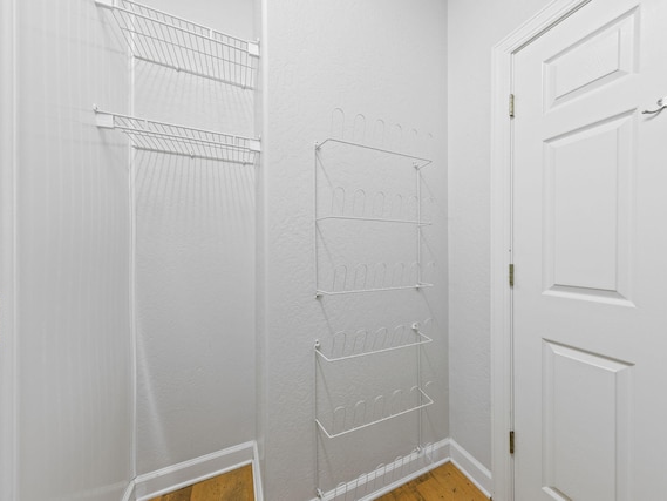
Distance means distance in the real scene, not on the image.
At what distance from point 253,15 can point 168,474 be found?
7.75 ft

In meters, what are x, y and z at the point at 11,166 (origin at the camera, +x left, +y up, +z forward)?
(0.65, 0.17, 0.62)

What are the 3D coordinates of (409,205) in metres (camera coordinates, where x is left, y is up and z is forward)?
(-0.40, 0.23, 1.50)

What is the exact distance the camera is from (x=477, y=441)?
145 centimetres

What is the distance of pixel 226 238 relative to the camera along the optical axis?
160 cm

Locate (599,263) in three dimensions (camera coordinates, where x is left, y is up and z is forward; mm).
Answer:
(-927, -44, 981)

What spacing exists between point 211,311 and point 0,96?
115 cm

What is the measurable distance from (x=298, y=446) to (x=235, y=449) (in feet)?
1.89

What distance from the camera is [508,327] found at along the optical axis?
1.29 metres

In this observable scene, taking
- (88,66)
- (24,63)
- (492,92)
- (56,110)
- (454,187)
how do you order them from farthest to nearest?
1. (454,187)
2. (492,92)
3. (88,66)
4. (56,110)
5. (24,63)

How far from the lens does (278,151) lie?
48.1 inches

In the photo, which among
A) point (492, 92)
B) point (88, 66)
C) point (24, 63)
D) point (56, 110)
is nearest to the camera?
point (24, 63)

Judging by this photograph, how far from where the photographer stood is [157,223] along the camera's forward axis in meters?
1.46

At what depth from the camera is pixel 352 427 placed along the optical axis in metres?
1.37

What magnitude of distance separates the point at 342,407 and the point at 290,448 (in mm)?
273

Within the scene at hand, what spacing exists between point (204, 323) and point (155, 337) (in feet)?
0.72

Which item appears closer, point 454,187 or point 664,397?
point 664,397

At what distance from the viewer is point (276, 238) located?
4.00 ft

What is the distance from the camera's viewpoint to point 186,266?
1.52 metres

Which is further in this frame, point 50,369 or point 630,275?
point 630,275

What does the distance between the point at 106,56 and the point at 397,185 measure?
129 centimetres

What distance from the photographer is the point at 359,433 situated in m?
1.39

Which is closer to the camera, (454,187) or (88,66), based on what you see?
(88,66)
